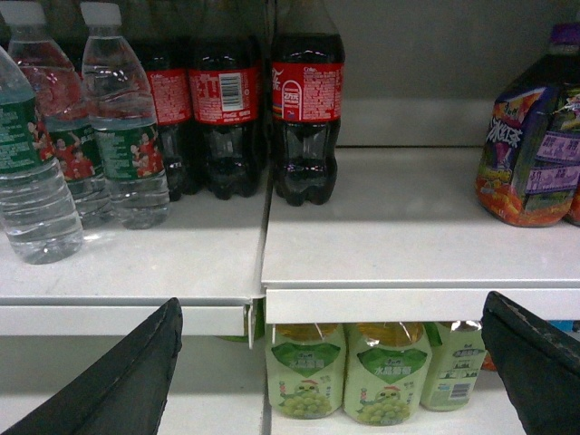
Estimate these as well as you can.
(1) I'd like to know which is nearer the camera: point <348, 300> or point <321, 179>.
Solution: point <348, 300>
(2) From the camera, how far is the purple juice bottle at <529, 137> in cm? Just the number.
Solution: 35.6
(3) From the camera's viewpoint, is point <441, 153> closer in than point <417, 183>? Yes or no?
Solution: No
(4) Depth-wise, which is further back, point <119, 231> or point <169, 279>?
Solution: point <119, 231>
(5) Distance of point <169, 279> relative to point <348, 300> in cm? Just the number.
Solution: 16.4
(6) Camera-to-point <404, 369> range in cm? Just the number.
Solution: 41.1
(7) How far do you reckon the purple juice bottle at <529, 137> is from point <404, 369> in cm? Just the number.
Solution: 28.0
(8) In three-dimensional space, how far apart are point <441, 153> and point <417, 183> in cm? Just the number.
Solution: 13.0
